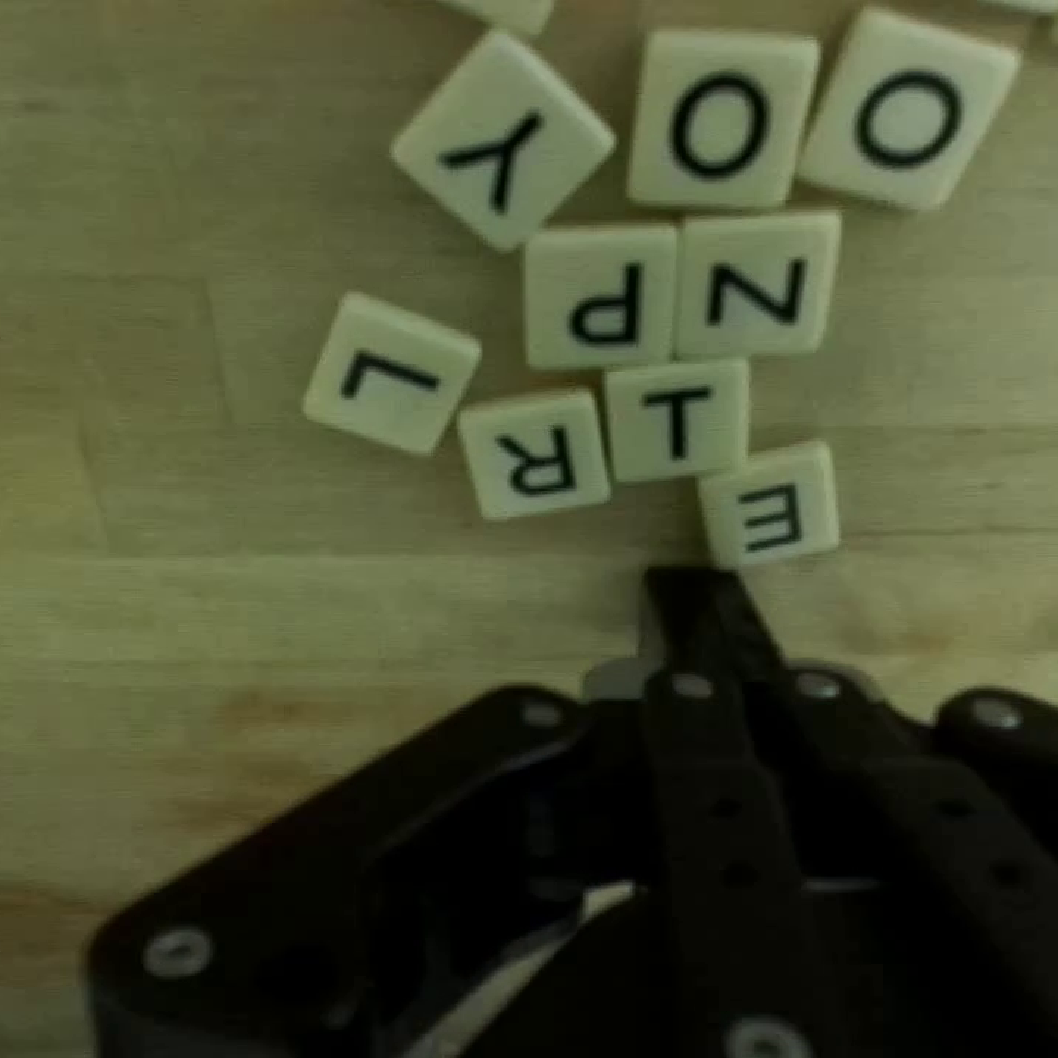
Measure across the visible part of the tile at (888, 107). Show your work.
Real size ≈ 1.9 cm
Opposite edges: (828, 86), (983, 140)
Size in the image = √((983 - 828)² + (140 - 86)²) = 164 px
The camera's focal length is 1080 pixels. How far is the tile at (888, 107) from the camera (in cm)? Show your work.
Depth = focal length · real size / size in the image = 1080 · 1.9 / 164 = 12.5 cm
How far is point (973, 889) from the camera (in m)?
0.086
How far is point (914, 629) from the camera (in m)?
0.177
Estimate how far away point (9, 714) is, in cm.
18.8
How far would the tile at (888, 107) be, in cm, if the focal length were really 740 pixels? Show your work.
Depth = focal length · real size / size in the image = 740 · 1.9 / 164 = 8.6 cm
